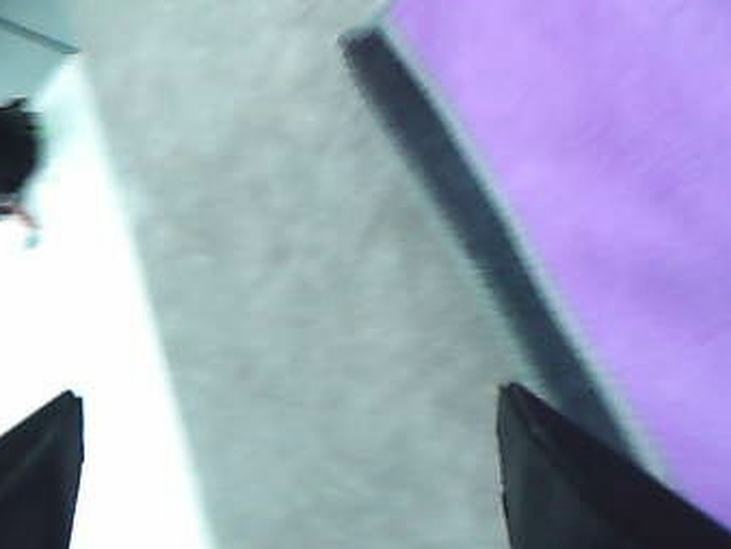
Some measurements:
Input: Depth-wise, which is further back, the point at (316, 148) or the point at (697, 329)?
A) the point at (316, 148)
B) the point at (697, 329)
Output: A) the point at (316, 148)
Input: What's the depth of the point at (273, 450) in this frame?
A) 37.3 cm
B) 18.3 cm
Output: A) 37.3 cm
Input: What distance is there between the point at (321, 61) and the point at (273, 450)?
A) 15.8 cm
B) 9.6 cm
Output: A) 15.8 cm
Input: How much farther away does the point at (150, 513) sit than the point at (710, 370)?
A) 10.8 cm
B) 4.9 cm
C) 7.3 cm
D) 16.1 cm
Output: D) 16.1 cm
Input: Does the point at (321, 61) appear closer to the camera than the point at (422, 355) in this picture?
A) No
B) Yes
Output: A) No
